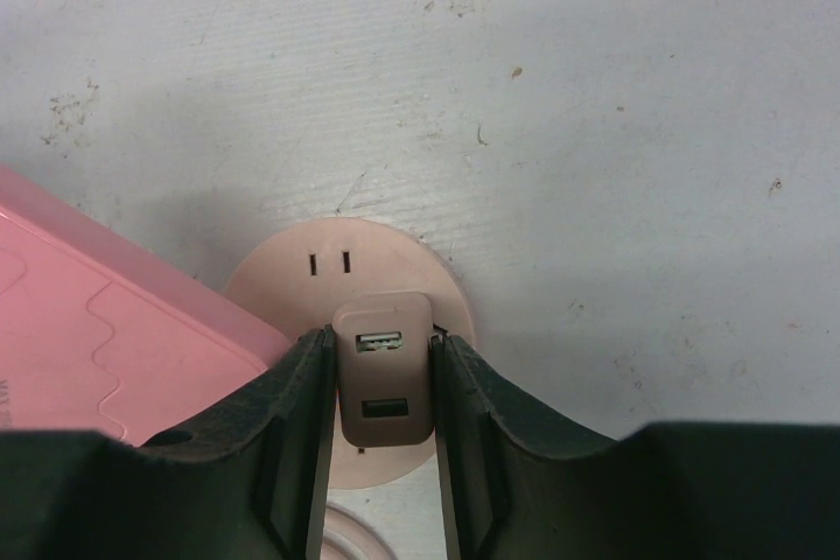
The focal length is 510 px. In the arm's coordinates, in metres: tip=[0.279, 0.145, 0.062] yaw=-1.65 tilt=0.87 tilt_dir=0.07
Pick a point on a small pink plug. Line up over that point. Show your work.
Small pink plug: at (382, 398)
Spot straight below the gripper: (383, 341)
Offset right in the image: about 0.002 m
Offset up in the image: about -0.014 m
Image right, in the arm's axes = (cos(yaw), sin(yaw)) = (cos(-1.65), sin(-1.65)) = (-0.079, -0.997)
Image up, in the arm's axes = (-sin(yaw), cos(yaw)) = (0.997, -0.079)
Move = offset right * image right + offset up * image up = 0.002 * (-0.079, -0.997) + (-0.014) * (0.997, -0.079) = (-0.014, -0.001) m
Target = tip + move = (0.279, 0.145) + (-0.014, -0.001) = (0.265, 0.144) m
Distance to move = sqrt((-0.014)^2 + (-0.001)^2) = 0.014 m
Lined up already (within 0.02 m)? 0.014 < 0.02, so yes
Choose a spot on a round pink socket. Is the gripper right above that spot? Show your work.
Round pink socket: at (398, 250)
Spot straight below the gripper: (383, 341)
Offset right in the image: about 0.000 m
Offset up in the image: about 0.028 m
Image right, in the arm's axes = (cos(yaw), sin(yaw)) = (cos(-1.65), sin(-1.65)) = (-0.079, -0.997)
Image up, in the arm's axes = (-sin(yaw), cos(yaw)) = (0.997, -0.079)
Move = offset right * image right + offset up * image up = 0.000 * (-0.079, -0.997) + 0.028 * (0.997, -0.079) = (0.028, -0.002) m
Target = tip + move = (0.279, 0.145) + (0.028, -0.002) = (0.307, 0.143) m
Distance to move = sqrt(0.028^2 + (-0.002)^2) = 0.028 m
Lined up (within 0.02 m)? 0.028 >= 0.02, so no
